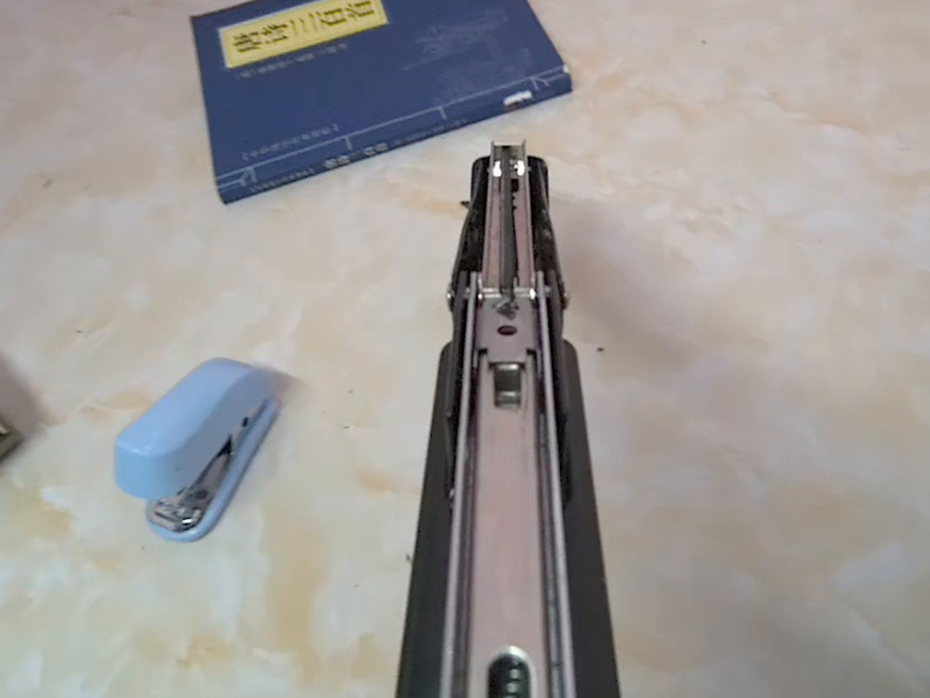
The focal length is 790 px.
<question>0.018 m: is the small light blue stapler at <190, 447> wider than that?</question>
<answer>yes</answer>
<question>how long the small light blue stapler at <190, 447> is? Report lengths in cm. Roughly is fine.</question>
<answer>6 cm</answer>
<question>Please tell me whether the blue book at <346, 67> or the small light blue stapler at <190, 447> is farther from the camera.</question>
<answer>the blue book</answer>
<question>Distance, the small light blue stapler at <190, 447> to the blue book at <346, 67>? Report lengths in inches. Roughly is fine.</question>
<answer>9 in</answer>
